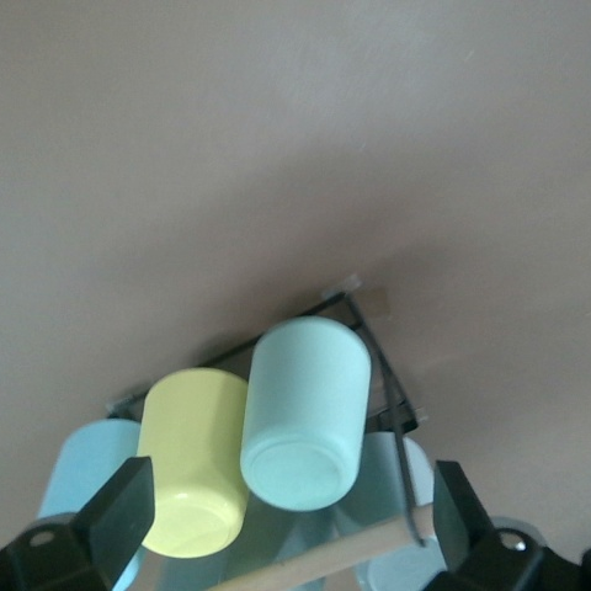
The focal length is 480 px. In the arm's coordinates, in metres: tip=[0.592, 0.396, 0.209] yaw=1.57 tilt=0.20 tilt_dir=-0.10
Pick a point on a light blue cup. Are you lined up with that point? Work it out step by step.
Light blue cup: at (308, 390)
Going straight down, the gripper lands at: (311, 351)
Offset right in the picture ≈ -0.001 m
Offset up in the picture ≈ -0.011 m
Picture right, in the arm's axes = (cos(yaw), sin(yaw)) = (cos(1.57), sin(1.57)) = (0.001, 1.000)
Picture up, in the arm's axes = (-sin(yaw), cos(yaw)) = (-1.000, 0.001)
Move = offset right × picture right + offset up × picture up = -0.001 × (0.001, 1.000) + (-0.011) × (-1.000, 0.001) = (0.011, -0.001) m
Target = tip + move = (0.592, 0.396) + (0.011, -0.001) = (0.603, 0.395) m
Distance to move = √(0.011² + (-0.001)²) = 0.011 m
Lined up (within 0.02 m)? 0.011 < 0.02, so yes
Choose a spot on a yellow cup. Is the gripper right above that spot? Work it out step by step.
Yellow cup: at (193, 413)
Going straight down, the gripper lands at: (311, 351)
Offset right in the picture ≈ -0.066 m
Offset up in the picture ≈ -0.034 m
Picture right, in the arm's axes = (cos(yaw), sin(yaw)) = (cos(1.57), sin(1.57)) = (0.001, 1.000)
Picture up, in the arm's axes = (-sin(yaw), cos(yaw)) = (-1.000, 0.001)
Move = offset right × picture right + offset up × picture up = -0.066 × (0.001, 1.000) + (-0.034) × (-1.000, 0.001) = (0.034, -0.066) m
Target = tip + move = (0.592, 0.396) + (0.034, -0.066) = (0.626, 0.330) m
Distance to move = √(0.034² + (-0.066)²) = 0.074 m
Lined up (within 0.02 m)? 0.074 ≥ 0.02, so no
